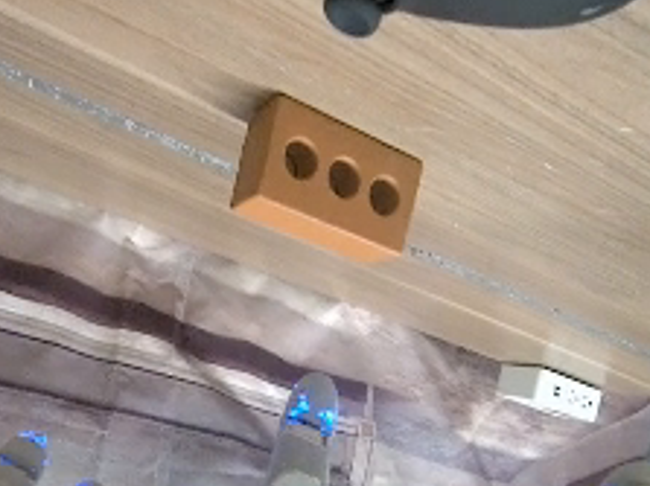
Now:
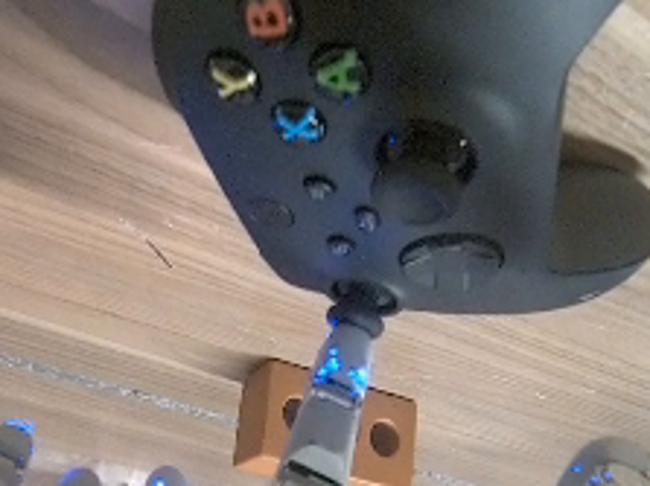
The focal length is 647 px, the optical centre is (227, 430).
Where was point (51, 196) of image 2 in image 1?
out of view
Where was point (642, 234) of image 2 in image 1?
out of view
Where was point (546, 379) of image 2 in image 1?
[556, 145]
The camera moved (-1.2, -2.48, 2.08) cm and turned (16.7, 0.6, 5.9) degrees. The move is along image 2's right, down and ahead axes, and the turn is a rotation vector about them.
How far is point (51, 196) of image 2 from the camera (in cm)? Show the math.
In image 1: out of view, so can't triangulate
Depth ≈ 24.1 cm
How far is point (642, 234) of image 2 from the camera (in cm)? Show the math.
In image 1: out of view, so can't triangulate
Depth ≈ 17.4 cm
